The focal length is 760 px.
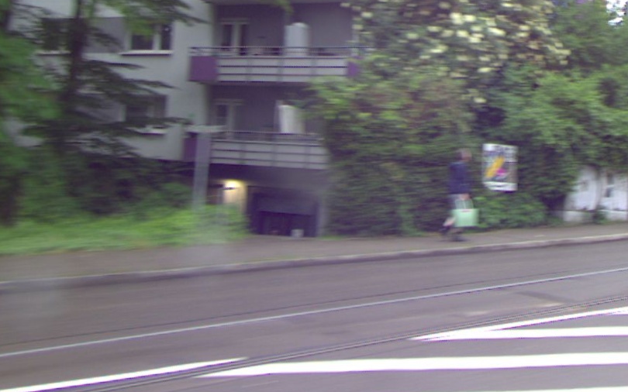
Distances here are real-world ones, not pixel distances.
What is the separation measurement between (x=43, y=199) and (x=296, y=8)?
11.6 meters

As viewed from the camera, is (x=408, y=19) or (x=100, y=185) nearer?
(x=408, y=19)

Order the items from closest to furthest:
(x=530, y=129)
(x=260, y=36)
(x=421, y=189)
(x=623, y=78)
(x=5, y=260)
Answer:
(x=5, y=260) → (x=421, y=189) → (x=530, y=129) → (x=623, y=78) → (x=260, y=36)

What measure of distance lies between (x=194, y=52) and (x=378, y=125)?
43.1 ft

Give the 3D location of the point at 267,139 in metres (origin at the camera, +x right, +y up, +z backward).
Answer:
(-1.44, 1.78, -25.13)

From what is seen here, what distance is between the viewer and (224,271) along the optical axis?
11239 mm

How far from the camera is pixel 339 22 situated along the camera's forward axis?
82.4ft

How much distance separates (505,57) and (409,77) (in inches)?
149

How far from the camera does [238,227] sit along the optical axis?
51.1 ft

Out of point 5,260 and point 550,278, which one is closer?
point 550,278

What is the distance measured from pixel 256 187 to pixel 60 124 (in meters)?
8.13

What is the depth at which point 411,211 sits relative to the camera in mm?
15708

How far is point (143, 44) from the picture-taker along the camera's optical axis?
2873 centimetres

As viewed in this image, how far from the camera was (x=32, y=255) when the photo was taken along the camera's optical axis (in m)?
11.8

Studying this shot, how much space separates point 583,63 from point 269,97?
10960 mm

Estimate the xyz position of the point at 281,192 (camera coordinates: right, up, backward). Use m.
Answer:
(-1.03, 0.14, -26.14)

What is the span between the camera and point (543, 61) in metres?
18.9

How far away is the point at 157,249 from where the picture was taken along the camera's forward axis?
1227cm

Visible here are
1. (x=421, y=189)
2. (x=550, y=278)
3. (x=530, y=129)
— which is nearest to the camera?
(x=550, y=278)

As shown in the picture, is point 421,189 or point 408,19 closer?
point 421,189

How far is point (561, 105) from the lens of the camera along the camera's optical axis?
16946 mm

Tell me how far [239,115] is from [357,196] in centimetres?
1248

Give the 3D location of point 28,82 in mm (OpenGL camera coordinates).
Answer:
(-5523, 2168, -15857)
